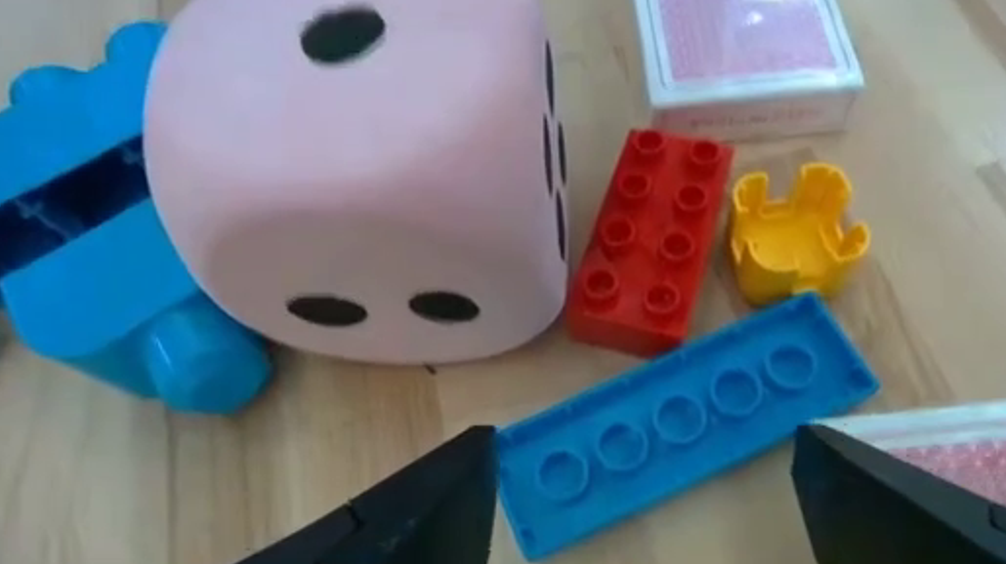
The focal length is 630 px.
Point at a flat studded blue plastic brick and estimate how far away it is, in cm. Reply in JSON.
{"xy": [686, 422], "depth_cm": 15.8}
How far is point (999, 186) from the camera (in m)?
0.20
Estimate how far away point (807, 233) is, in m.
0.18
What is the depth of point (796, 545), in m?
0.15
